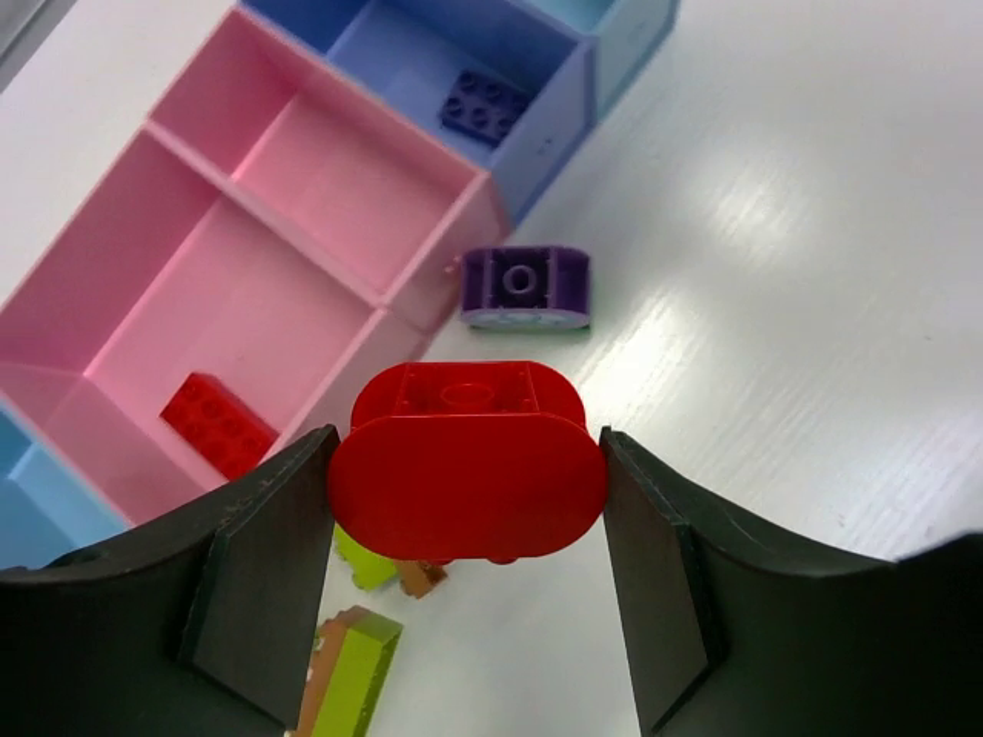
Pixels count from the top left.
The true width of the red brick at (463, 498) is 60 mm.
